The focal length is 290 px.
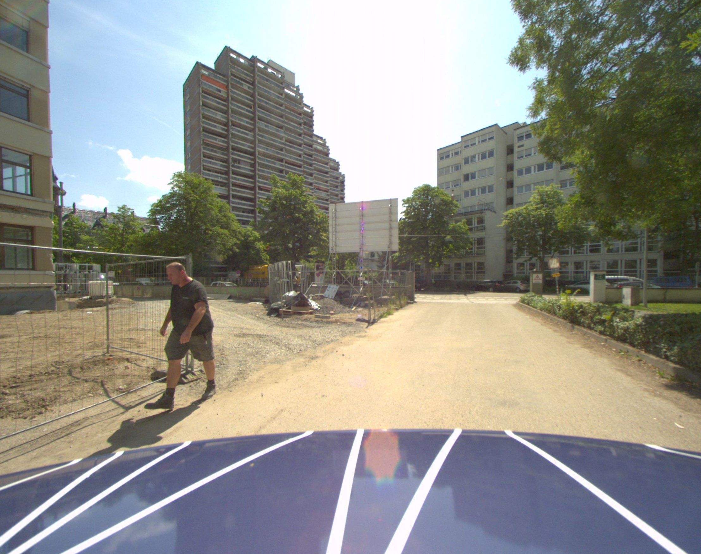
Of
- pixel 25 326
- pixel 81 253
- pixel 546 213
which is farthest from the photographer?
pixel 81 253

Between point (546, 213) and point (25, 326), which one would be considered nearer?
point (25, 326)

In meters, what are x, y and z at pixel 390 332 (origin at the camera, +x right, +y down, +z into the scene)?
(1.32, 1.78, 9.24)

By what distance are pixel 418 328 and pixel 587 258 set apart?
146 feet

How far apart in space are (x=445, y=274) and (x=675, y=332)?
44275 millimetres

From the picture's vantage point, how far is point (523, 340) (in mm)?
7281

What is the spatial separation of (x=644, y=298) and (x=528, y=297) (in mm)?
6359

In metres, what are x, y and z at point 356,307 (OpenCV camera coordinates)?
(0.39, 1.75, 16.19)

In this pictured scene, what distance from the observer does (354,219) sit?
20274 mm

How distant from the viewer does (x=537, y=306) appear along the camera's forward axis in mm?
12758

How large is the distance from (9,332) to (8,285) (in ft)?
33.1

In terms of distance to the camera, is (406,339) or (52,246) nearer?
(406,339)

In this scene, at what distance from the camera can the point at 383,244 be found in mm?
19421

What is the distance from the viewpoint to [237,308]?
57.5 feet

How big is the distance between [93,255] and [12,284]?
62.3 feet

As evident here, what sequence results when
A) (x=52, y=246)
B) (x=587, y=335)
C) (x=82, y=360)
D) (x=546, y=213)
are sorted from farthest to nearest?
(x=546, y=213)
(x=52, y=246)
(x=587, y=335)
(x=82, y=360)

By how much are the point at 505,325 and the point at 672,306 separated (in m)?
10.9

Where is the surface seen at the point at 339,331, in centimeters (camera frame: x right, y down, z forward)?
(-36, 185, 979)

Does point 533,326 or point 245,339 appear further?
point 533,326

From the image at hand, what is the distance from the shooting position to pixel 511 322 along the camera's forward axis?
1035 cm

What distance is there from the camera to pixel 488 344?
7109 mm

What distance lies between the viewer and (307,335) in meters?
9.02

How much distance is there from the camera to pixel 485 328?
30.1 feet
